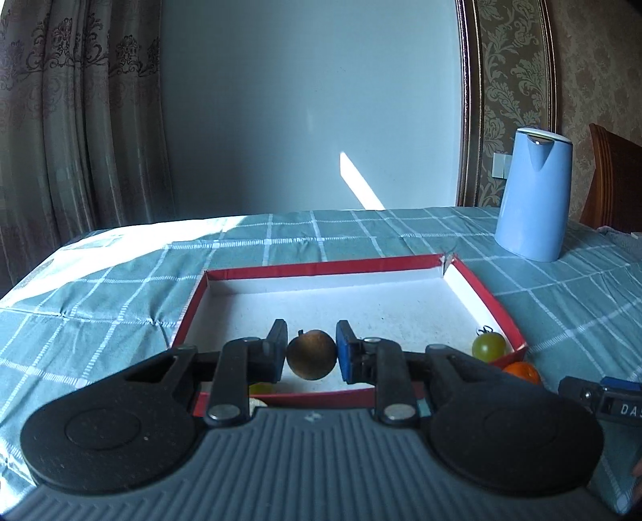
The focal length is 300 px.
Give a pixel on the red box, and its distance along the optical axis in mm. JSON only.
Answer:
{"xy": [321, 267], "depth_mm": 357}

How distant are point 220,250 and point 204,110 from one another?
2.862 feet

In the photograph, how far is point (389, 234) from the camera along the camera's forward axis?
523 millimetres

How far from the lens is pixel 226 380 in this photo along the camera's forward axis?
0.242 ft

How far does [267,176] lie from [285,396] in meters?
1.05

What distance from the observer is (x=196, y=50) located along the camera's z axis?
0.96 meters

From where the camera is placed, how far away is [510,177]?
0.44m

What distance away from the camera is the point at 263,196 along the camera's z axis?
1.18 meters

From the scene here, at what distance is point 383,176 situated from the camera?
1.05m

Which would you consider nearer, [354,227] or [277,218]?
[354,227]

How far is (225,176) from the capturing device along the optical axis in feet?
3.82

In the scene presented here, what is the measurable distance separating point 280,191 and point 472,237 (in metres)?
0.81

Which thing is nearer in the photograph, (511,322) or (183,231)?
(511,322)

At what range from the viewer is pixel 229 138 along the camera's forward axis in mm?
1096

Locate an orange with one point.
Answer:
[523,371]

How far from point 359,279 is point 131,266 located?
0.36 meters

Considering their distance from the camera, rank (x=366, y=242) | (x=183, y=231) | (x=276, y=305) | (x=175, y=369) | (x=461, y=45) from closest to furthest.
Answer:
1. (x=175, y=369)
2. (x=276, y=305)
3. (x=366, y=242)
4. (x=183, y=231)
5. (x=461, y=45)

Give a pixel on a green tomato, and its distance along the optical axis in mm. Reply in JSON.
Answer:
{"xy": [488, 346], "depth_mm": 220}

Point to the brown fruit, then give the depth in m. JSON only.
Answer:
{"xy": [311, 354], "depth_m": 0.126}

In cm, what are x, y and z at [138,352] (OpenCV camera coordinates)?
(-17.5, 9.9, 25.2)

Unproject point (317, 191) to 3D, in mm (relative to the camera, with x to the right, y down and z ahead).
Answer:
(18, -241, 1129)
